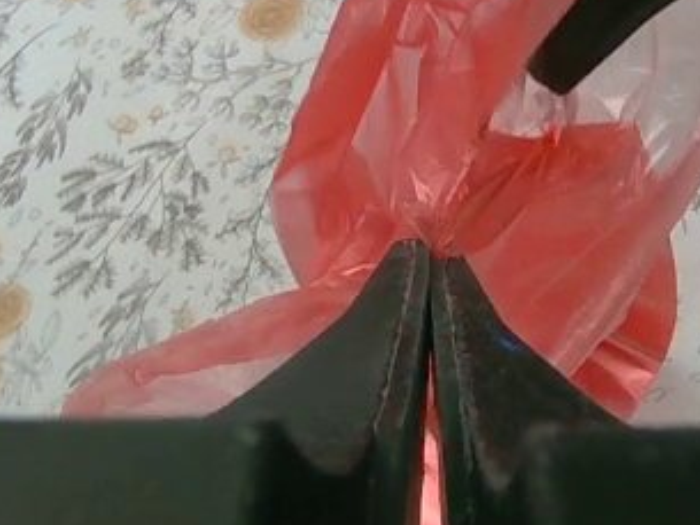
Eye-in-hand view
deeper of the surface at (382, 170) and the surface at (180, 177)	surface at (180, 177)
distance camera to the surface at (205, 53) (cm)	53.4
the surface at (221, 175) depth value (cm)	49.8
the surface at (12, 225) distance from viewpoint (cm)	51.4
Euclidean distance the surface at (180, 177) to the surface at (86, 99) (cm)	8.7
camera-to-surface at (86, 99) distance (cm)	53.9
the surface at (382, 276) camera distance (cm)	12.6
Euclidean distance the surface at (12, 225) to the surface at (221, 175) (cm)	11.9
